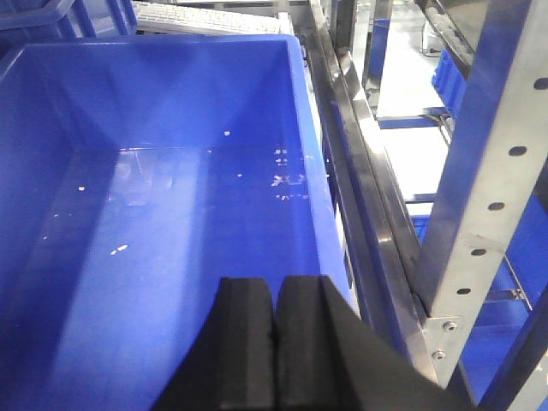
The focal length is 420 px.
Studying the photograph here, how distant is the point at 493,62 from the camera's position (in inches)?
10.40

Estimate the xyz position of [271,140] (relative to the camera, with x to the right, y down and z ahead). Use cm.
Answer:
(-0.6, -7.5, 62.7)

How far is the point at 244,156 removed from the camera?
0.61m

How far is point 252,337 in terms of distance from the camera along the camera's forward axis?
87mm

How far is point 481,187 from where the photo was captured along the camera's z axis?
0.30 metres

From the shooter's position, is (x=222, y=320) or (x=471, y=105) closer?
(x=222, y=320)

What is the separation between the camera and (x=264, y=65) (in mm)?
548

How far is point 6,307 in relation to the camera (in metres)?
0.45

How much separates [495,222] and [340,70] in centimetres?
52.4

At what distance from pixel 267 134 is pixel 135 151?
0.20 m

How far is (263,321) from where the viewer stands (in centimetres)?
9.3

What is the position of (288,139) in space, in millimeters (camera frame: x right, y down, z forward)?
(18, -71, 574)

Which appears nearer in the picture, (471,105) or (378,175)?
(471,105)

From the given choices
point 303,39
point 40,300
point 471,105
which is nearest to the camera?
point 471,105

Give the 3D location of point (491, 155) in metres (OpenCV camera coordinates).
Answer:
(0.144, -0.024, 0.284)

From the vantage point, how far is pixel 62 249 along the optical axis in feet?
1.64

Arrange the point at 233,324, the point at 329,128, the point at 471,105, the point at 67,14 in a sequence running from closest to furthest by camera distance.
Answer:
the point at 233,324, the point at 471,105, the point at 67,14, the point at 329,128

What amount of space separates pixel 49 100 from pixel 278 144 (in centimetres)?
31.2

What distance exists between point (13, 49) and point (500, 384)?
65.2 centimetres

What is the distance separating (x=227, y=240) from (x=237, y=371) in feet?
1.44

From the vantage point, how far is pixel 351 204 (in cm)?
54.4

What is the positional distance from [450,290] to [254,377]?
1.100 feet

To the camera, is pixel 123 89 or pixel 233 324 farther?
pixel 123 89
